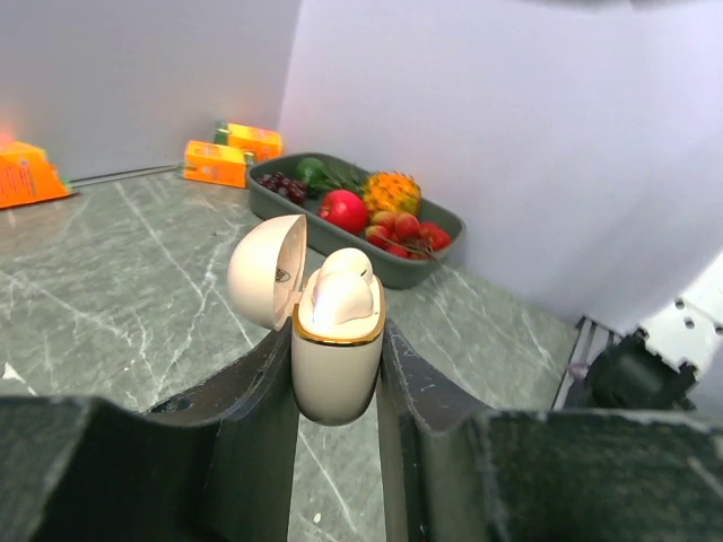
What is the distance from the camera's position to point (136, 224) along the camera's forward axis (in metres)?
0.62

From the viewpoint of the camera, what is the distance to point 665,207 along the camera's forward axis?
631 millimetres

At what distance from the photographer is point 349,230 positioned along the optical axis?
2.306 feet

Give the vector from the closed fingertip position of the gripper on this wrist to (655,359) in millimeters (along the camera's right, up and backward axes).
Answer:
(277, -61, -252)

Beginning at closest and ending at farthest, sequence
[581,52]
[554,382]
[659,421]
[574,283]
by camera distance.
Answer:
[659,421]
[554,382]
[581,52]
[574,283]

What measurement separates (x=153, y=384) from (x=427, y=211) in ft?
1.83

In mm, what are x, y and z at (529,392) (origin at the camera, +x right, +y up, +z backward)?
(212, -148, -551)

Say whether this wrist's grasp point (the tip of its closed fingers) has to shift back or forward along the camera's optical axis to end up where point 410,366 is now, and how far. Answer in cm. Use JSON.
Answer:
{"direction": "back", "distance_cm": 5.0}

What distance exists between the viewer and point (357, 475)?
0.39 m

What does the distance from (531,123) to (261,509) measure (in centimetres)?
72.8

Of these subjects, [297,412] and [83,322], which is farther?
[83,322]

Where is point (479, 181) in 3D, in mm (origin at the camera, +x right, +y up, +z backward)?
(207, 160, -764)

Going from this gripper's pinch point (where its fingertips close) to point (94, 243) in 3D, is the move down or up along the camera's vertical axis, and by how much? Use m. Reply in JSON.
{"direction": "up", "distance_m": 0.057}

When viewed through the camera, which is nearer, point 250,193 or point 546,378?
point 546,378

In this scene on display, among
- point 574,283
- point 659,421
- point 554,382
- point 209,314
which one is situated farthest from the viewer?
point 574,283

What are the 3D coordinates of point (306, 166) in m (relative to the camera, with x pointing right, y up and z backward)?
(-0.098, 0.197, -0.810)

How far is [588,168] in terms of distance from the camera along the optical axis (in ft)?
2.19

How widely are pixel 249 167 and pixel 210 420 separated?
0.71 metres

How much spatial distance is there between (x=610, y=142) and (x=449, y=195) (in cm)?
26.6

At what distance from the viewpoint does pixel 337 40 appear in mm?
819

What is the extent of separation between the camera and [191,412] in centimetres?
7.1

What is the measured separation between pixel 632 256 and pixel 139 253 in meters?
0.71

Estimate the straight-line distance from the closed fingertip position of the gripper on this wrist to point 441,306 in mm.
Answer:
524

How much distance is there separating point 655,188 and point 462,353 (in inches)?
14.71

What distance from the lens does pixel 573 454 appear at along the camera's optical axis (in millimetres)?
32

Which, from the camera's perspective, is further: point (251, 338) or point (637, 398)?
point (251, 338)

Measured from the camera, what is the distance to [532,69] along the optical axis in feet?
2.18
